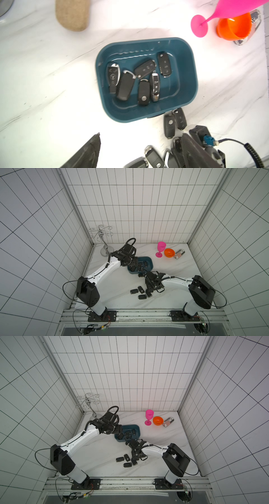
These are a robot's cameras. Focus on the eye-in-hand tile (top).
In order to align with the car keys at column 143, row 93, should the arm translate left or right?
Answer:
Right
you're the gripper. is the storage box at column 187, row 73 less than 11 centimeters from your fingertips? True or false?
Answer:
False
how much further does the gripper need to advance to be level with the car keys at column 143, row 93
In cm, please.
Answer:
16.0 centimeters
